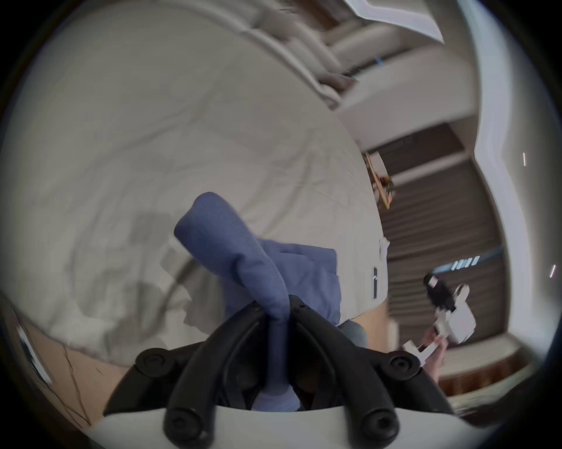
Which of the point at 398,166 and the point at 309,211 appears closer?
the point at 309,211

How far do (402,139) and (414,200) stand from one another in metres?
1.467

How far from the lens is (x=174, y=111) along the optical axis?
191mm

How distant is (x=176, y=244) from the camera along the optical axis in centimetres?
17.5

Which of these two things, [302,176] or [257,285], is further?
[302,176]

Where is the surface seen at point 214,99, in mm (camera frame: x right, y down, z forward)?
(-134, -252, 252)

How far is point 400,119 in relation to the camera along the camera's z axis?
1.426 metres

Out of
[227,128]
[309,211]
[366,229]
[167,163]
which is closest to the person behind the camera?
[167,163]

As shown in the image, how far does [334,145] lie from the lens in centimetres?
67.4

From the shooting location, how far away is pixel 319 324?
7.4 cm

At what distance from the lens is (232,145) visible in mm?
266

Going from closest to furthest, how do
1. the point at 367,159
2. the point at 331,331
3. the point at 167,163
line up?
the point at 331,331 → the point at 167,163 → the point at 367,159

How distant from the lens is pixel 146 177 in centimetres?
15.8

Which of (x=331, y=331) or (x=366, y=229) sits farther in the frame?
(x=366, y=229)

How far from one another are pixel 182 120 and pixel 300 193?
0.285 meters

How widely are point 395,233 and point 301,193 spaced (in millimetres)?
3051

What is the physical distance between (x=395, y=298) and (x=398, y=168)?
8.382ft

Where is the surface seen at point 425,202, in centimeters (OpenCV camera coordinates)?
(263.6, -42.2, 225.9)

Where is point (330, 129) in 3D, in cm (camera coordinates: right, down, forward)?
(24.9, -48.0, 72.4)

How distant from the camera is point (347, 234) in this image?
0.520 metres

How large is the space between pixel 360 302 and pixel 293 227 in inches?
15.67

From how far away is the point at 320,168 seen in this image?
1.611 feet

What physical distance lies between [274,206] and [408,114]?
7.455ft
